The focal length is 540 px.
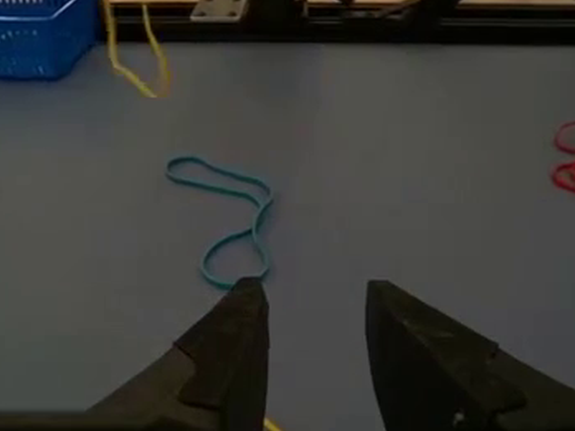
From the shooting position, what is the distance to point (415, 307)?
0.303 feet

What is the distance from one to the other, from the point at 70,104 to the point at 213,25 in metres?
0.17

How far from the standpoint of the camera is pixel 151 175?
1.107 ft

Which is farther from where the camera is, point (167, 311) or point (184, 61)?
point (184, 61)

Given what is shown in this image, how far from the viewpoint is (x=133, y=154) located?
1.173 ft

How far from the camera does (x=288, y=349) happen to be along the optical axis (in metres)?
0.23

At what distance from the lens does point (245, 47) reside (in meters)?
0.51

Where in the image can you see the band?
(134,47)

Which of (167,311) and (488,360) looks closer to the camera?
(488,360)

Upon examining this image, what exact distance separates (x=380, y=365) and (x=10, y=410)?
17.4 centimetres

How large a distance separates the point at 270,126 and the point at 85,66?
0.20 metres

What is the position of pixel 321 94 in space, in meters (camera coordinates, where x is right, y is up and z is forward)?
(0.027, 0.096, 0.429)

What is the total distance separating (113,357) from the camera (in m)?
0.23

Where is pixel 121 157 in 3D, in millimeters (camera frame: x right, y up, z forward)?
(-111, 39, 354)

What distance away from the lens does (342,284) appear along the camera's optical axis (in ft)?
0.86

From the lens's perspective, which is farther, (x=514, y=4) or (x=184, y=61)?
(x=514, y=4)

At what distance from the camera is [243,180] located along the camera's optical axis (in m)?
0.33

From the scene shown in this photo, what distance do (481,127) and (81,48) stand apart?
0.36 m
